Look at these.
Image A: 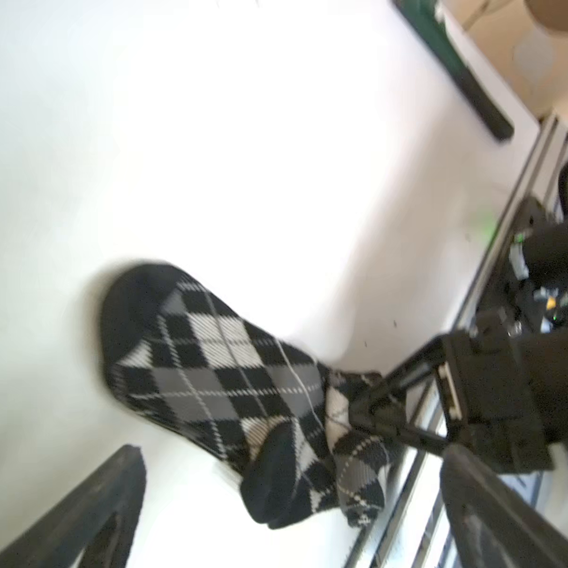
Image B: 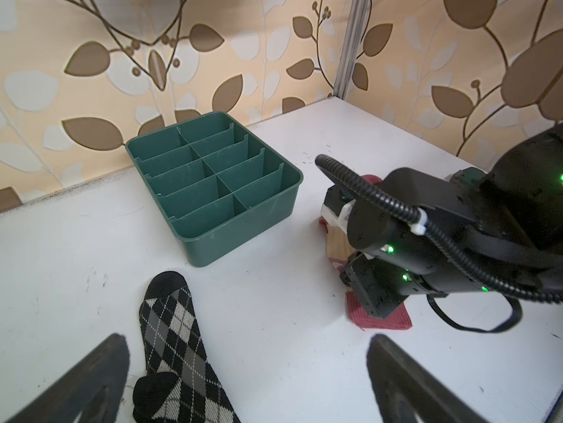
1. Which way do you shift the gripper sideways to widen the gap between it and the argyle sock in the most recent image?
Right
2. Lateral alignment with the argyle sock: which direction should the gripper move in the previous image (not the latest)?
Left
